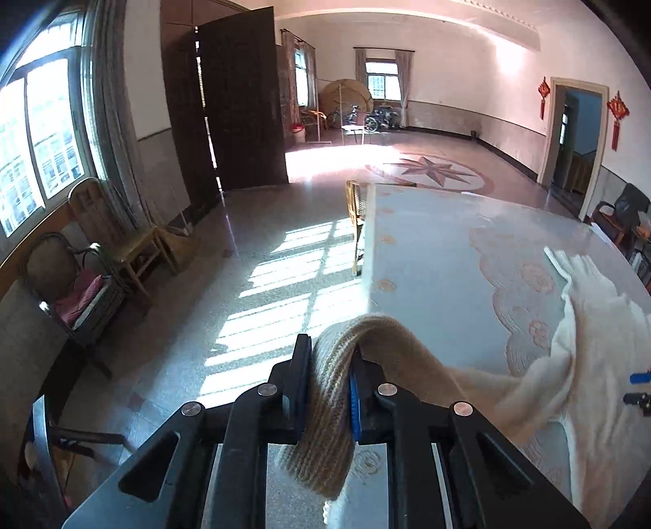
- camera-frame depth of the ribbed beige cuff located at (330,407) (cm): 8.1
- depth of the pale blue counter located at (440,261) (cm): 40.0
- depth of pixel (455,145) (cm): 486.3
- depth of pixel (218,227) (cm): 225.6
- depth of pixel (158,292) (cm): 159.2
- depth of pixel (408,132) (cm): 576.8
